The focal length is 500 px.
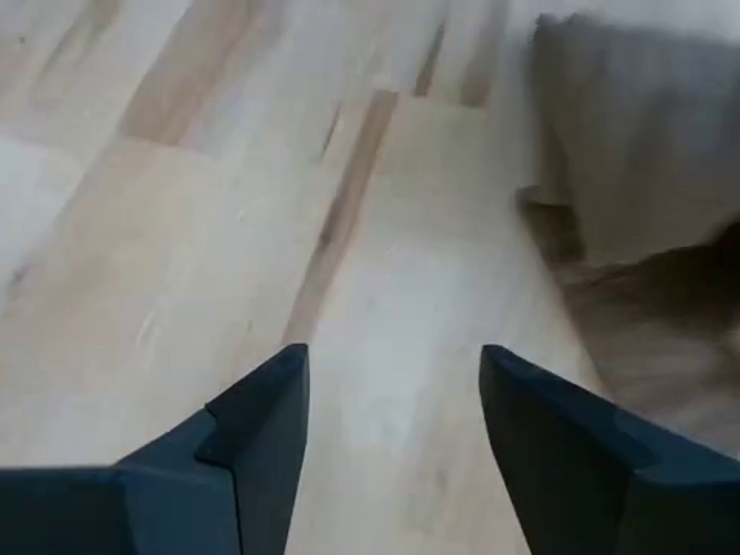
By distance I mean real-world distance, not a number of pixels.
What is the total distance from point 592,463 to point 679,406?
10.0 centimetres

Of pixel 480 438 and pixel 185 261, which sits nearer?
pixel 480 438

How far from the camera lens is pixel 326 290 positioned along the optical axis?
15.9cm

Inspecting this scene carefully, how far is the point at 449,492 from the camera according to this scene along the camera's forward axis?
0.445 ft

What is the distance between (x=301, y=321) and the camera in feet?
0.507

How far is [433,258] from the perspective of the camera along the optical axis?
0.164m

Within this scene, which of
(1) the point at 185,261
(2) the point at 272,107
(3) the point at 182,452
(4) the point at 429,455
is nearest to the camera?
(3) the point at 182,452

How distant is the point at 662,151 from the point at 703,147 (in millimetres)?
10

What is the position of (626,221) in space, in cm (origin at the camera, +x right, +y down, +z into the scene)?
(7.9, -1.7, 15.7)

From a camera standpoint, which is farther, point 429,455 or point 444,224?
point 444,224

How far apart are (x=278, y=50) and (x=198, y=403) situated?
141 mm

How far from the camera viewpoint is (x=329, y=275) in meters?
0.161

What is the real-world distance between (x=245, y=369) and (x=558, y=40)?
6.21 inches

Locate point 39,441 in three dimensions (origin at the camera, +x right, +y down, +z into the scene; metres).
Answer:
(-0.095, 0.047, 0.139)

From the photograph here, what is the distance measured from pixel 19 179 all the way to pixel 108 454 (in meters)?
0.107

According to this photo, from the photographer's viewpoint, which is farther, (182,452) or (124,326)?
(124,326)

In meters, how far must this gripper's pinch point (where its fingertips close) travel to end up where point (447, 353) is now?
0.045

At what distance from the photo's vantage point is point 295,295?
158 millimetres

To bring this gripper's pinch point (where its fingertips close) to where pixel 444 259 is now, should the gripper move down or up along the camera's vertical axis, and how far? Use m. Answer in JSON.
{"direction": "up", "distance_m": 0.025}

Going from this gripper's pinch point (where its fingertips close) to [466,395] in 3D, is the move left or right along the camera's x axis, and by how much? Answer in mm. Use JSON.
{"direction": "right", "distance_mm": 21}

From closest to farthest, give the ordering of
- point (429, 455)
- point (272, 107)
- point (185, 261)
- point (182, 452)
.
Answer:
1. point (182, 452)
2. point (429, 455)
3. point (185, 261)
4. point (272, 107)

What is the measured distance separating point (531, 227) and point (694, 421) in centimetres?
7.3

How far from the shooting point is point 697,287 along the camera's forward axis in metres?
0.160

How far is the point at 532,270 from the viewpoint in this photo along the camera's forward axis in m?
0.162

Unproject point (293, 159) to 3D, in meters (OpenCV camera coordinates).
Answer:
(-0.028, -0.042, 0.179)

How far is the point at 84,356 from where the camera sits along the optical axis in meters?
0.149

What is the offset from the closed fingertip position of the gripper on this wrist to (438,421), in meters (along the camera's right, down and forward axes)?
(0.013, 0.022, 0.034)
